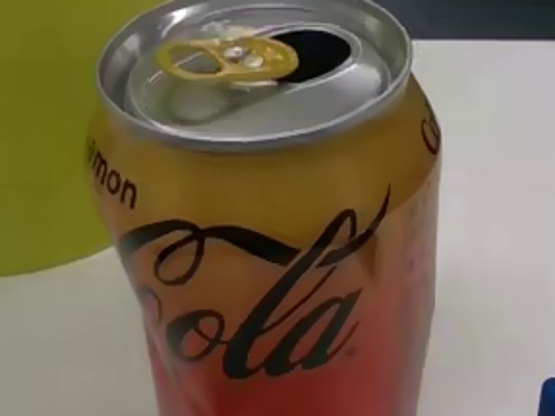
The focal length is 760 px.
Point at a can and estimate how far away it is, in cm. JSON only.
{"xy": [275, 269], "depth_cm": 11.7}
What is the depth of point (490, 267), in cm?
24.8
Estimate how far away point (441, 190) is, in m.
0.280
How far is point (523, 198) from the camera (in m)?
0.273
